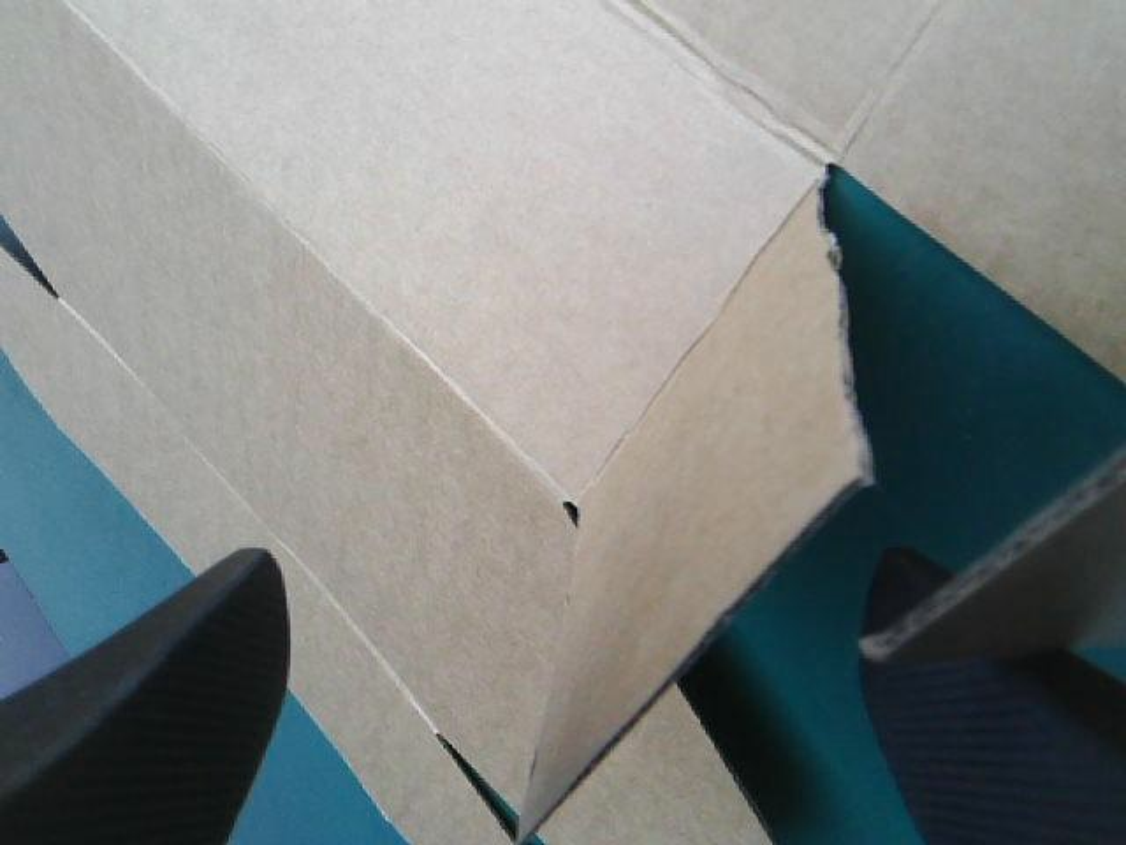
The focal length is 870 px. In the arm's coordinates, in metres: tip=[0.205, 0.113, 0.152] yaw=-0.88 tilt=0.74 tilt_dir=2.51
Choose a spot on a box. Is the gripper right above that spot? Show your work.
Box: at (440, 212)
Going straight down, the gripper lands at: (644, 550)
Error right in the image ≈ -0.102 m
Error up in the image ≈ 0.017 m
Image right, in the arm's axes = (cos(yaw), sin(yaw)) = (cos(-0.88), sin(-0.88)) = (0.637, -0.771)
Image up, in the arm's axes = (-sin(yaw), cos(yaw)) = (0.771, 0.637)
Move = error right · image right + error up · image up = -0.102 · (0.637, -0.771) + 0.017 · (0.771, 0.637) = (-0.052, 0.089) m
Goal = tip + move = (0.205, 0.113) + (-0.052, 0.089) = (0.153, 0.202) m
Length of the move = √((-0.052)² + 0.089²) = 0.103 m
Lined up (within 0.02 m)? 0.103 ≥ 0.02, so no
